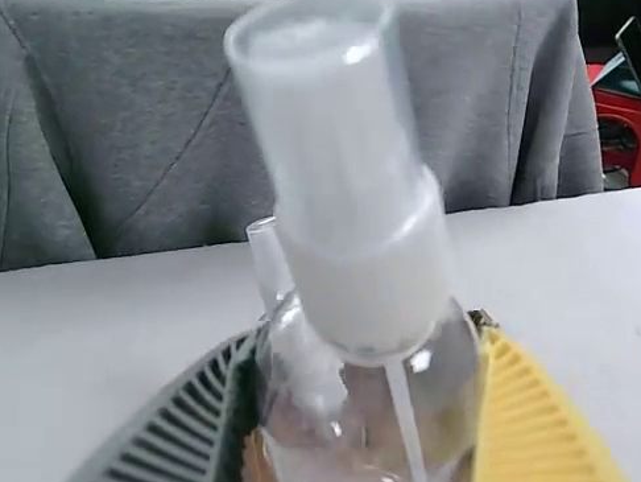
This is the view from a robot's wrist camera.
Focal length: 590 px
Q1. If I'm looking through this camera, how far away is the spot at pixel x=555, y=135?
a: 735 mm
b: 489 mm
c: 325 mm
d: 1105 mm
A1. b

Q2. How much larger is the depth of the spot at pixel x=210, y=8 than that of the spot at pixel x=198, y=481?
a: 471 mm
b: 207 mm
c: 312 mm
A2. c

Q3. Estimate the distance from the camera to the grey jacket at x=114, y=136.
a: 3035 mm
b: 844 mm
c: 1601 mm
d: 445 mm
A3. d

